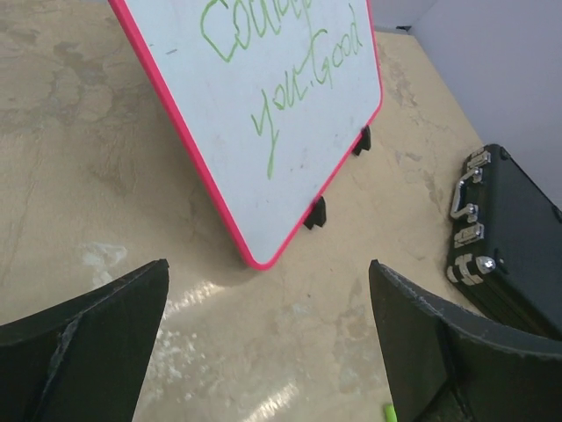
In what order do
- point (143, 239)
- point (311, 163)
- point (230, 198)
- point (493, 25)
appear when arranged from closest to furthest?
1. point (230, 198)
2. point (143, 239)
3. point (311, 163)
4. point (493, 25)

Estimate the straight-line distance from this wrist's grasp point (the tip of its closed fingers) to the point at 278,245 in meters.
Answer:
0.151

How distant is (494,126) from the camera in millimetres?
729

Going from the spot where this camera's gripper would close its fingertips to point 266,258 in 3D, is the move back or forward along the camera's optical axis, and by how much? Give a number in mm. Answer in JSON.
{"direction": "forward", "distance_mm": 137}

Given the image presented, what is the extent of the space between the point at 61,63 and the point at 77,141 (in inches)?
3.05

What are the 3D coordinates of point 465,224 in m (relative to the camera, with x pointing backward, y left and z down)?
(-0.485, -0.256, 0.015)

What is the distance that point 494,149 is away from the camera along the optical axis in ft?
1.888

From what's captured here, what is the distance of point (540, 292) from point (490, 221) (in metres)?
0.113

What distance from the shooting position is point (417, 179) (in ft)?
1.697

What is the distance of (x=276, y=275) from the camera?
317 millimetres

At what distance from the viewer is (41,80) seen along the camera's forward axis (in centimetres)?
27.3

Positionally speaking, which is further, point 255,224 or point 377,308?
point 255,224

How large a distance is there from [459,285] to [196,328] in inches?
13.89

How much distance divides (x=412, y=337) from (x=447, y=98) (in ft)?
2.425

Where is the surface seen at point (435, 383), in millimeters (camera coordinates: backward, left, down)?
(-81, -36, 41)

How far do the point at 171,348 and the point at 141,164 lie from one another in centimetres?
15.1

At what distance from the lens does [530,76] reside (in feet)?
2.188

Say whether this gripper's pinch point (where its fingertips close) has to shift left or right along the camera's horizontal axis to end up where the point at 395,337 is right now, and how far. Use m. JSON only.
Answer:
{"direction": "right", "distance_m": 0.043}

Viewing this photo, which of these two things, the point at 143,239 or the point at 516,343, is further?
the point at 143,239

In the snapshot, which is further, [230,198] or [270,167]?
[270,167]

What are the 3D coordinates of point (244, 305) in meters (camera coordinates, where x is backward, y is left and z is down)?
(-0.289, 0.036, 0.077)

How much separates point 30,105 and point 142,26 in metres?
0.146

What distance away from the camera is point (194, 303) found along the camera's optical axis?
0.876 ft

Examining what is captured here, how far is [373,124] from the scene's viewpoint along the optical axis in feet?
1.690

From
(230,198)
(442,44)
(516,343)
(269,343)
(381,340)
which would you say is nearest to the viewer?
(516,343)

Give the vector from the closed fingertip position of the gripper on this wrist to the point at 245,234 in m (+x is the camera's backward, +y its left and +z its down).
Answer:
(-0.114, 0.023, -0.009)

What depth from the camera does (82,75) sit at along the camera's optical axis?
0.294 metres
